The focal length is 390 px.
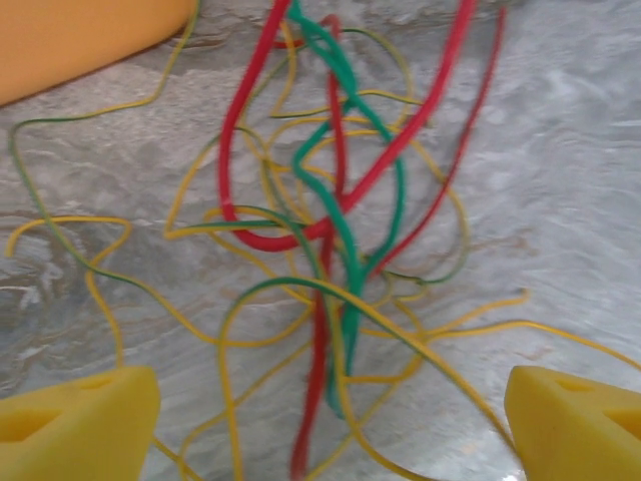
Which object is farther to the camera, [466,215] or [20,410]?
[466,215]

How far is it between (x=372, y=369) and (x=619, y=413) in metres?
0.097

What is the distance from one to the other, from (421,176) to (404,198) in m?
0.015

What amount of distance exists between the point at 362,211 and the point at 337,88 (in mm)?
69

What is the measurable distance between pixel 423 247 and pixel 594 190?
0.304ft

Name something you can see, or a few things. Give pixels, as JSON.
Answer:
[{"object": "tangled cables", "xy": [331, 242]}]

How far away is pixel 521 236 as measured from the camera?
0.180 meters

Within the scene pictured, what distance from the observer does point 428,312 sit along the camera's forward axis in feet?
0.546

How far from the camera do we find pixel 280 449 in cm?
14.7

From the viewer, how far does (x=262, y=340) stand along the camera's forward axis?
6.28 inches

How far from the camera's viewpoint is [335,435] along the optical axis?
14.9cm

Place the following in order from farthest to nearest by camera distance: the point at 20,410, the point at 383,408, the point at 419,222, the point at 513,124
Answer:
the point at 513,124
the point at 419,222
the point at 383,408
the point at 20,410

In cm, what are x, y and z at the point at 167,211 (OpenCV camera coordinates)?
(-7.1, -1.3, 17.6)

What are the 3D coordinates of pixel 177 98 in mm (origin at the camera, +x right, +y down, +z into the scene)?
(-74, -71, 196)

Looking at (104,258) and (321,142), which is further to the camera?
(321,142)

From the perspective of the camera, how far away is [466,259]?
17.5 centimetres

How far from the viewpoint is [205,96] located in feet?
0.646

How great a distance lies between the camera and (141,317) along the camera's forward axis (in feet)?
0.526
